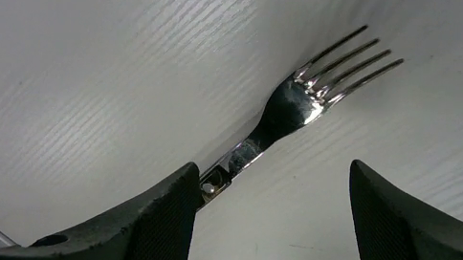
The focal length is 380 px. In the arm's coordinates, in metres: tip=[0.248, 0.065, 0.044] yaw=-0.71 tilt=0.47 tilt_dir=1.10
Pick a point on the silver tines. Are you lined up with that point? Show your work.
Silver tines: pixel (346, 64)
Where the gripper would land: (280, 128)
Error right in the picture: about 0.029 m
Error up in the picture: about 0.032 m
Picture right, in the arm's axes = (cos(yaw), sin(yaw)) = (cos(-0.71), sin(-0.71)) = (0.758, -0.652)
Picture up, in the arm's axes = (-sin(yaw), cos(yaw)) = (0.652, 0.758)
Move = error right * picture right + error up * picture up = 0.029 * (0.758, -0.652) + 0.032 * (0.652, 0.758) = (0.043, 0.005) m
Goal = tip + move = (0.248, 0.065) + (0.043, 0.005) = (0.291, 0.070) m
Distance to move = sqrt(0.043^2 + 0.005^2) = 0.043 m
Lined up (within 0.02 m)? 0.043 >= 0.02, so no
